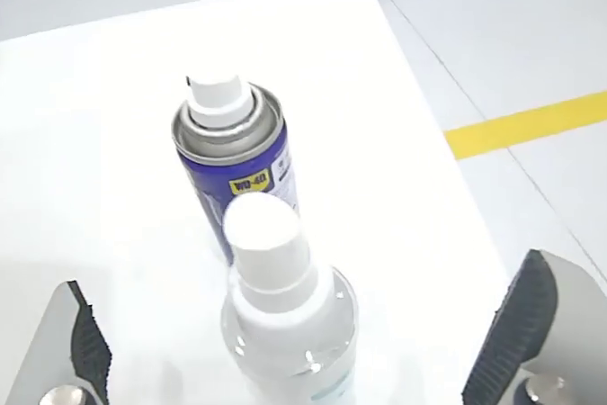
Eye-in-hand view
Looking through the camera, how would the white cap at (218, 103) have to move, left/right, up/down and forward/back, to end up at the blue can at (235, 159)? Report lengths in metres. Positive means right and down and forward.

0.003, 0.017, 0.012

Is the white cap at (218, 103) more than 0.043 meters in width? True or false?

False

